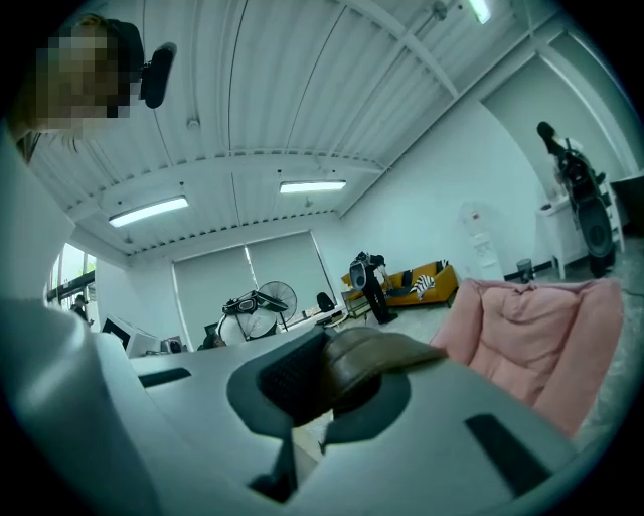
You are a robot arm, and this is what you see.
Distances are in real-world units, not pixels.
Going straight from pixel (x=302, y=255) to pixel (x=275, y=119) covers 2.90 meters.
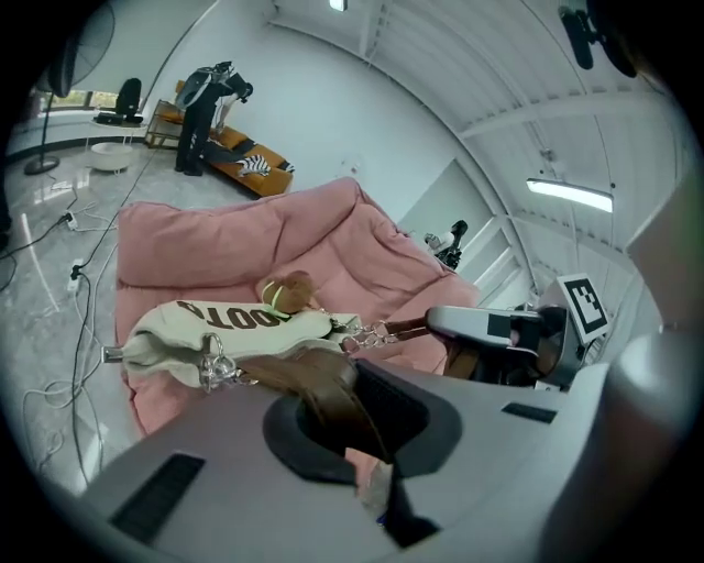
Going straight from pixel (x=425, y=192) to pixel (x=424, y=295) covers 2.64 meters.
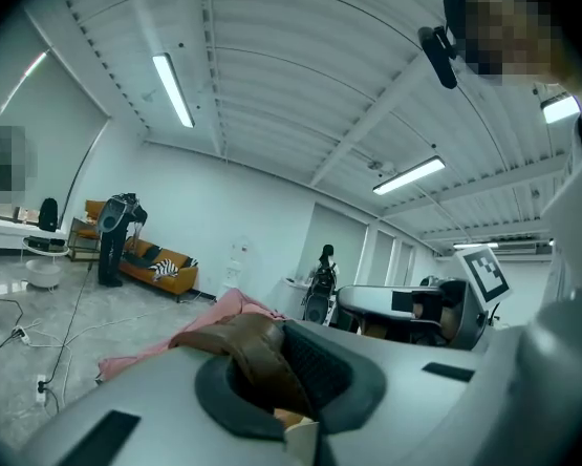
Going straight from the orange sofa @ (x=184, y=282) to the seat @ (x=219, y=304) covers 1.91 meters.
